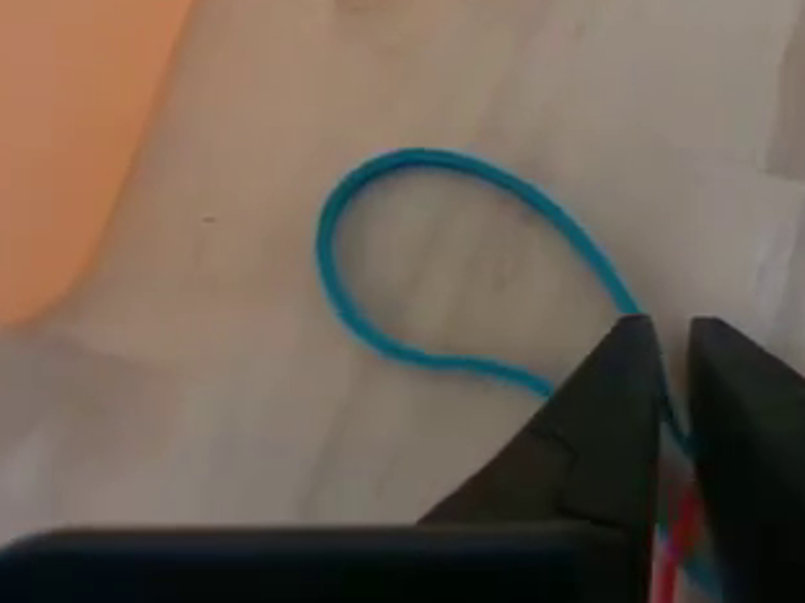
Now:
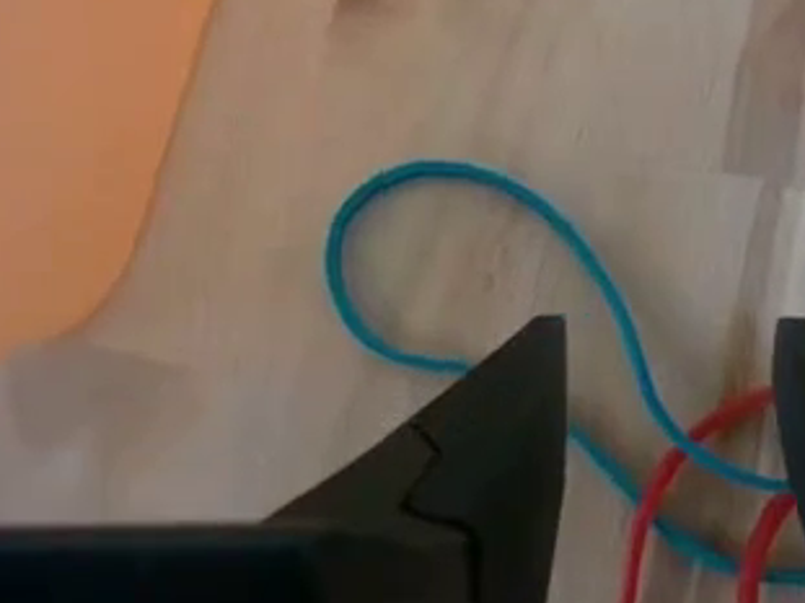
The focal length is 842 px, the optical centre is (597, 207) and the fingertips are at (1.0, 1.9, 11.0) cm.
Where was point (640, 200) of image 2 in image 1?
[673, 200]
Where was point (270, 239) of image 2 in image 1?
[255, 226]
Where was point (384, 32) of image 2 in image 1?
[397, 3]
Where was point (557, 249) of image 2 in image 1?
[572, 248]
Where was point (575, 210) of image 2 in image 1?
[588, 208]
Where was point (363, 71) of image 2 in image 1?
[370, 46]
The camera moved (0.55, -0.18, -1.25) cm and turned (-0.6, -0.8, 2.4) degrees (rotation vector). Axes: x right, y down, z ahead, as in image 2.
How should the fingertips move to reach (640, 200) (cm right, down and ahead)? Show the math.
Match in image 1: (673, 200)
Lens distortion: small
With the camera's turn undone = (673, 200) rotated by (0.6, 0.8, -2.4) degrees = (684, 188)
Shift in x = 684 − 640 = 44 px
Pixels from centre = 684 − 597 = 87 px
Depth = (focal length × move right − pixels from centre × move ahead) / shift = (842 × 0.55 − 87 × (-1.25)) / 44 = (463.1 − (-108.75)) / 44 = 571.85 / 44 = 13.0 cm
Right of the camera = (x − centre x) × depth / focal length = (640 − 597) × 13.0 / 842 = 0.7 cm
Down from the camera = (y − centre y) × depth / focal length = (200 − 207) × 13.0 / 842 = -0.1 cm
Offset = (right, down, depth) − fingertips = (0.7, -0.1, 13.0) − (1.0, 1.9, 11.0) = (-0.3, -2.0, 2.0) cm
Would the fingertips close on that exact spot? no
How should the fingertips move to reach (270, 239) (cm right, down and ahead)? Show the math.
Match in image 1: (255, 226)
Lens distortion: small
With the camera's turn undone = (255, 226) rotated by (0.6, 0.8, -2.4) degrees = (270, 231)
Shift in y = 231 − 239 = -8 px, too small to triangulate
Depth ≈ 12.8 cm
Right of the camera = (x − centre x) × depth / focal length = (270 − 597) × 12.8 / 842 = -5.0 cm
Down from the camera = (y − centre y) × depth / focal length = (239 − 207) × 12.8 / 842 = 0.5 cm
Offset = (right, down, depth) − fingertips = (-5.0, 0.5, 12.8) − (1.0, 1.9, 11.0) = (-6.0, -1.4, 1.8) cm
Would the fingertips close on that exact spot? no
